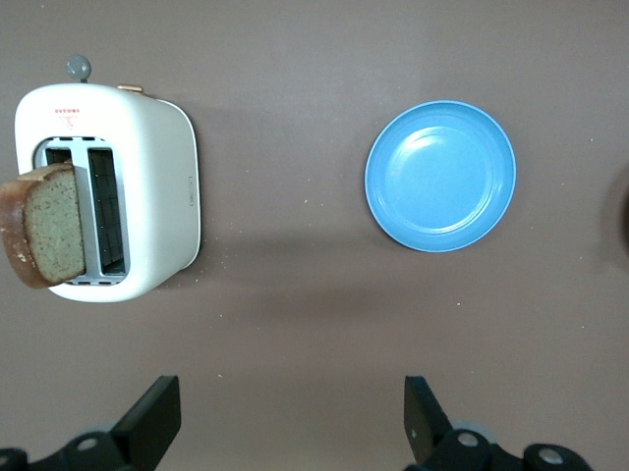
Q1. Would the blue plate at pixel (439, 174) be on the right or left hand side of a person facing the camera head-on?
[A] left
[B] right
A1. A

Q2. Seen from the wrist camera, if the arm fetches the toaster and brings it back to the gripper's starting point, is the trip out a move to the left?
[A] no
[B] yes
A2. B

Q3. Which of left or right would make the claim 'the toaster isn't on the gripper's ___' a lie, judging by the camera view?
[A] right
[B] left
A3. B

